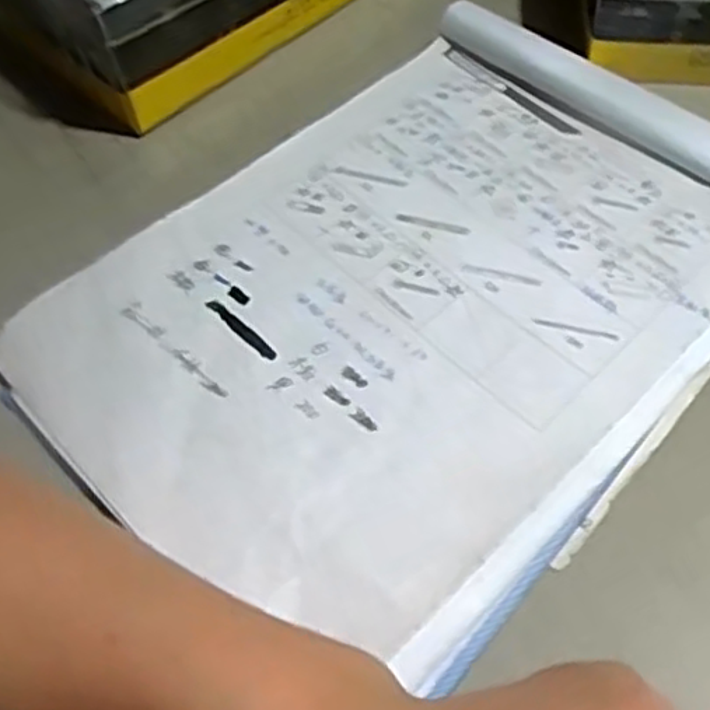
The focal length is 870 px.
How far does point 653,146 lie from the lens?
40.5 cm

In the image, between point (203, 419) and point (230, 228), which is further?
point (230, 228)

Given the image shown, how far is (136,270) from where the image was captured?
38.7 cm

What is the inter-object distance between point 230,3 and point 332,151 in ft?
0.301

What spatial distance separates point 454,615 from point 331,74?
0.959ft

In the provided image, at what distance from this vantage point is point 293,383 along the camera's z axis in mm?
355

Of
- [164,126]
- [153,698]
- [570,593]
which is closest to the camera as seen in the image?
[153,698]

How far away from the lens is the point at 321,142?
1.391 ft

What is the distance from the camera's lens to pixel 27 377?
0.369 meters

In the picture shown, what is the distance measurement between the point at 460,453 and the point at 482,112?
0.185 m

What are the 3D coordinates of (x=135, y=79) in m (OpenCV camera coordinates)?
(-0.105, -0.133, 0.421)

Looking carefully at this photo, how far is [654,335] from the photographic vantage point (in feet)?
1.158

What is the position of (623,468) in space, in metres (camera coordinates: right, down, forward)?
(0.103, 0.043, 0.332)

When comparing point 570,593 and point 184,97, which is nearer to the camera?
point 570,593

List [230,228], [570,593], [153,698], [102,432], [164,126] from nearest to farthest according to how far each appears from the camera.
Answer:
[153,698], [570,593], [102,432], [230,228], [164,126]

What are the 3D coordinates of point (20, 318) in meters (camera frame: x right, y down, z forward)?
(-0.139, -0.016, 0.381)

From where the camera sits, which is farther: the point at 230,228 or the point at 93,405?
the point at 230,228

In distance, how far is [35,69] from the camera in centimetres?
45.6

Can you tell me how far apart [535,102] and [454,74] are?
0.148 feet

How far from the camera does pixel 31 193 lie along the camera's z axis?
442 millimetres

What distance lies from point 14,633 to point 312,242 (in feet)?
0.644

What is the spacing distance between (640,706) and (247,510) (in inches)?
6.27

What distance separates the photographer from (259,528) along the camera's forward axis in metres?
0.326
